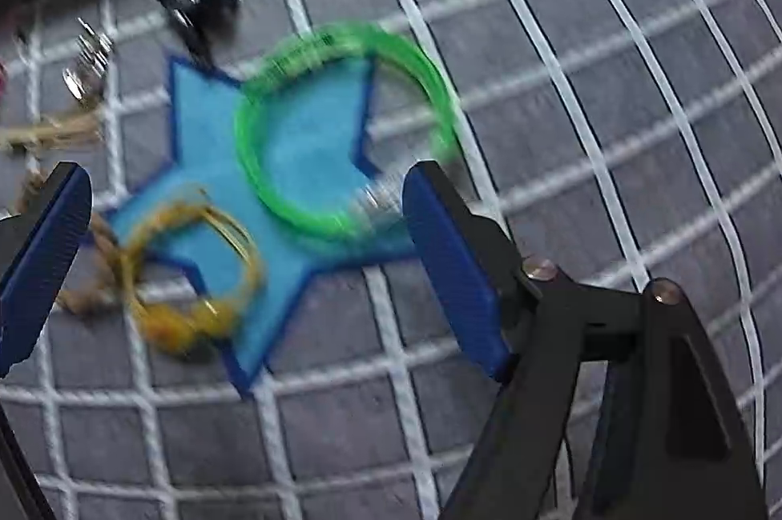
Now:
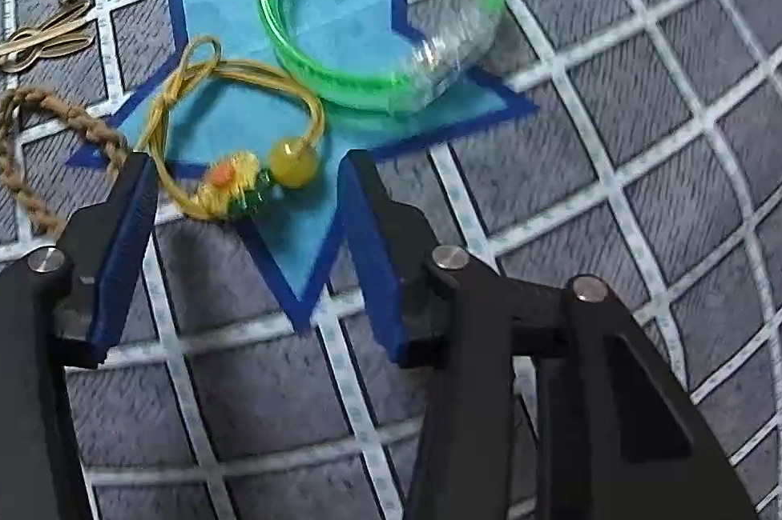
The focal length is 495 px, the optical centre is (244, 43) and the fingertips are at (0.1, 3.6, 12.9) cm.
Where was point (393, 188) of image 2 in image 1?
[329, 299]
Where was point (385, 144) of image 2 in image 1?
[329, 263]
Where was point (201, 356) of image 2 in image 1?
[166, 406]
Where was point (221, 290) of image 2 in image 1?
[186, 359]
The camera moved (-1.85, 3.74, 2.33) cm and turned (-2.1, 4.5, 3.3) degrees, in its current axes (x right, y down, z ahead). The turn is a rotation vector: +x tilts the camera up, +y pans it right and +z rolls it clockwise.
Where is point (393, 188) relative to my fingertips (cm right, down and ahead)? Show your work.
In image 1: (329, 299)
Lens distortion: large, but it mostly cancels out here
Corrected for the turn = (329, 299) rotated by (2.1, -4.5, -3.3) degrees = (302, 270)
Disparity in x = 302 - 393 = -91 px
Pixels from centre = 302 - 244 = 58 px
Depth = (focal length · move right - pixels from centre · move ahead) / disparity = (495 · (-1.85) - 58 · 2.33) / (-91) = (-915.75 - 135.14) / (-91) = -1050.89 / (-91) = 11.5 cm
Right of the camera ≈ 3.7 cm
Down from the camera ≈ 3.6 cm
Offset = (right, down, depth) - fingertips = (3.7, 3.6, 11.5) - (0.1, 3.6, 12.9) = (3.6, 0.0, -1.4) cm
Between the fingers? maybe
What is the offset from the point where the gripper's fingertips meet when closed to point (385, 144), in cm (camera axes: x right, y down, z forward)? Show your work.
In image 1: (329, 263)
Lens distortion: too large to triangulate
Depth by eye ≈ 12.9 cm
Right of the camera ≈ 3.8 cm
Down from the camera ≈ 2.8 cm
Offset = (right, down, depth) - fingertips = (3.8, 2.8, 12.9) - (0.1, 3.6, 12.9) = (3.7, -0.8, 0.0) cm
Between the fingers? maybe
